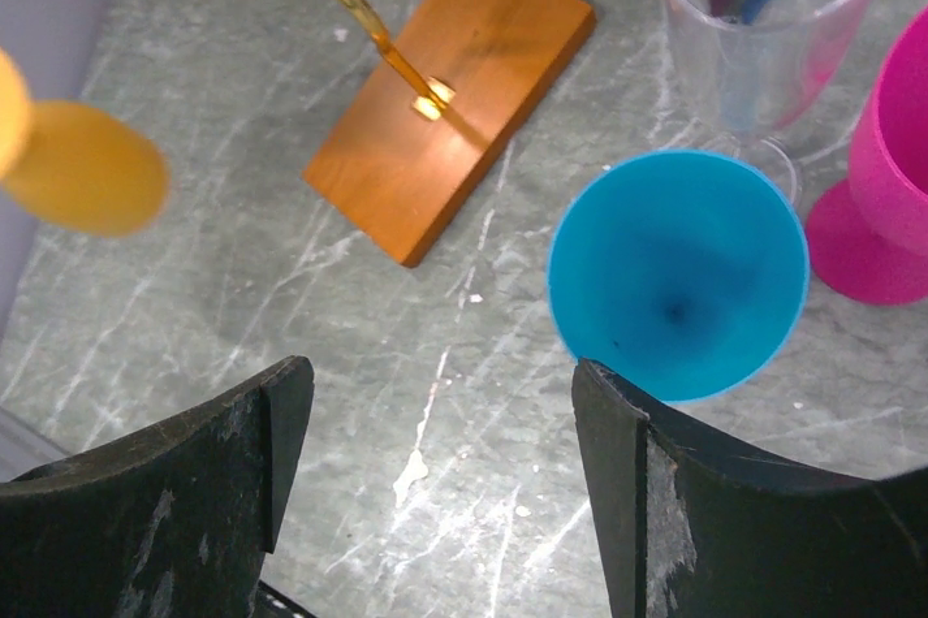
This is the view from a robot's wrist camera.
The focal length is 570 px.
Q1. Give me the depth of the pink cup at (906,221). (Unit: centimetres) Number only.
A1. 18.0

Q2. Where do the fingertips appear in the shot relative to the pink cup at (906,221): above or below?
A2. below

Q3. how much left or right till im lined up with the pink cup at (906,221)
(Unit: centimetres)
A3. 14.8 right

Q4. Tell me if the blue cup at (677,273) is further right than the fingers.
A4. yes

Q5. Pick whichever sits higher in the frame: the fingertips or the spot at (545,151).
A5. the spot at (545,151)

